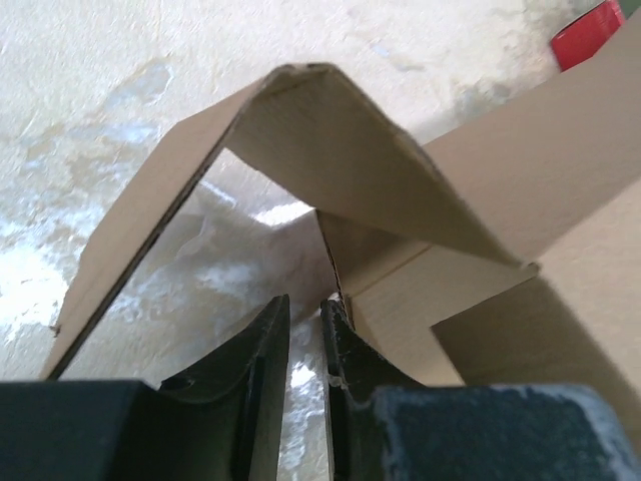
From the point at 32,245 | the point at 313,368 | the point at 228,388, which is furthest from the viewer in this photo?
the point at 313,368

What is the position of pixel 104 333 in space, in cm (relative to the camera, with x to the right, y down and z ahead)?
(-8.3, 3.4, 14.5)

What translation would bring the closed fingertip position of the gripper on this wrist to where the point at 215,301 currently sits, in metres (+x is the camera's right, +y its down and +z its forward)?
(-0.037, -0.001, 0.012)

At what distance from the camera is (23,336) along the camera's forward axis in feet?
0.45

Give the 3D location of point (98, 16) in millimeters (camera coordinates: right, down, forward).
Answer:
(-94, -93, 159)

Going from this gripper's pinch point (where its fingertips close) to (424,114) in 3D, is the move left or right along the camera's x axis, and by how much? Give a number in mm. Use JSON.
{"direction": "right", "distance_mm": 60}

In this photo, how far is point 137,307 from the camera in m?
0.15

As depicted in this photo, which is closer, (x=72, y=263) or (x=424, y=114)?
(x=72, y=263)

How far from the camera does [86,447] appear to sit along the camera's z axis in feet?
0.10

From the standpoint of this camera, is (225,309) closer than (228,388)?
No

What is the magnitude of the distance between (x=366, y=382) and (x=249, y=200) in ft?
0.37

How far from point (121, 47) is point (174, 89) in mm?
26

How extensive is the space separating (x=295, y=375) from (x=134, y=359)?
64mm

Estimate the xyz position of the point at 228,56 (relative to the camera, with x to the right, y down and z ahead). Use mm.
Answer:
(-44, -84, 175)

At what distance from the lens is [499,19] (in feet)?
0.77

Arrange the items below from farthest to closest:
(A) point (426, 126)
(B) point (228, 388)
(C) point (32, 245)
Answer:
1. (A) point (426, 126)
2. (C) point (32, 245)
3. (B) point (228, 388)

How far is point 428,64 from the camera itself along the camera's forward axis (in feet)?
0.70

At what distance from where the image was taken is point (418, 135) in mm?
204

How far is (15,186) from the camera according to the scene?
14.2 cm

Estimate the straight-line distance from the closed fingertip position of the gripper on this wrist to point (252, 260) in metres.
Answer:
0.04

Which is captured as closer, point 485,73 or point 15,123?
point 15,123

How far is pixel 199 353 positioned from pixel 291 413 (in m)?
0.05

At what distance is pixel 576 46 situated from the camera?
0.23m

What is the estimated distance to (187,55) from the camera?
169 millimetres

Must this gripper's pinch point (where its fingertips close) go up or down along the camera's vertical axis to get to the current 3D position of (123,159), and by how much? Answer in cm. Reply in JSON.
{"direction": "up", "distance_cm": 5.8}

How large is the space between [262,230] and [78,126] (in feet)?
0.27

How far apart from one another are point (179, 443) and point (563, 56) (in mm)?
292
